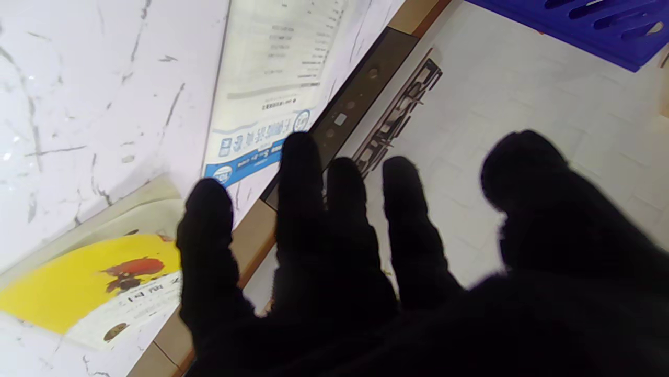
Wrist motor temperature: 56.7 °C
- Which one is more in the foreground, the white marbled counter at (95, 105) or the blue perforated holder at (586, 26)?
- The white marbled counter
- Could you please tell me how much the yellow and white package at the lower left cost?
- I'm sorry, but I can't tell its price from the photo.
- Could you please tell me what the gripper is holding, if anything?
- The black fingers are spread open and don't appear to be holding anything.
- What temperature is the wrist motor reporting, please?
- The wrist motor is reporting 56.7 °C.
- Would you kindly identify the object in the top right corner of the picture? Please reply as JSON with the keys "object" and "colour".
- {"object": "plastic basket or holder with slots", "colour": "blue"}
